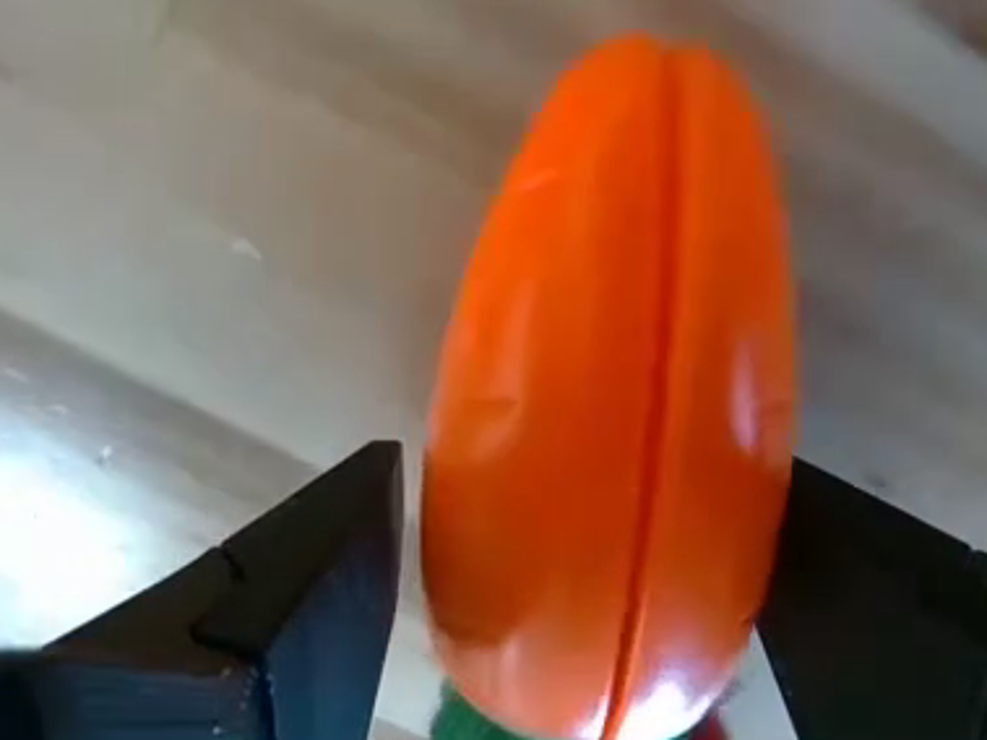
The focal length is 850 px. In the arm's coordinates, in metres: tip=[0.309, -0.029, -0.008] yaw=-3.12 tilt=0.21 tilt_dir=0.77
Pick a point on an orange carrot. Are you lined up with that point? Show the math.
Orange carrot: at (618, 384)
Where the gripper would land: (584, 485)
Gap right in the image ≈ 0.004 m
Gap up in the image ≈ 0.029 m
Image right, in the arm's axes = (cos(yaw), sin(yaw)) = (cos(-3.12), sin(-3.12)) = (-1.000, -0.022)
Image up, in the arm's axes = (-sin(yaw), cos(yaw)) = (0.022, -1.000)
Move = gap right × image right + gap up × image up = 0.004 × (-1.000, -0.022) + 0.029 × (0.022, -1.000) = (-0.003, -0.029) m
New position = tip + move = (0.309, -0.029) + (-0.003, -0.029) = (0.306, -0.058) m
Length of the move = √((-0.003)² + (-0.029)²) = 0.029 m
Lined up (within 0.02 m)? 0.029 ≥ 0.02, so no
